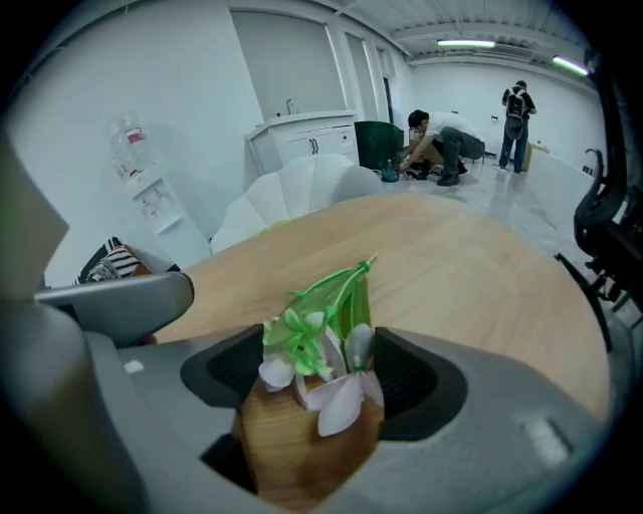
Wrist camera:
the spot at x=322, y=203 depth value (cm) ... 76.9
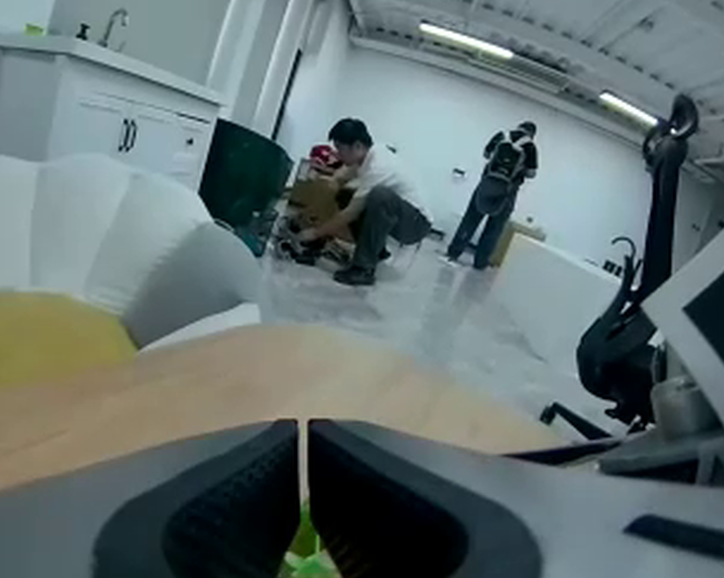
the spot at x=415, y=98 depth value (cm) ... 412.7
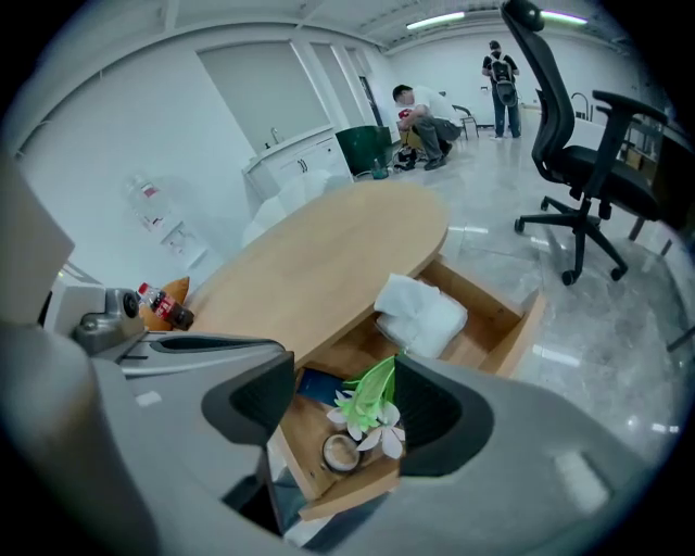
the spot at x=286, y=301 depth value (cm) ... 24.0
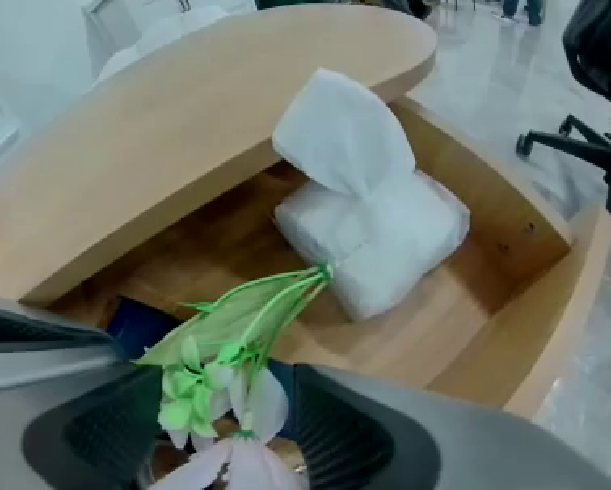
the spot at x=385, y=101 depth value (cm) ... 13.2
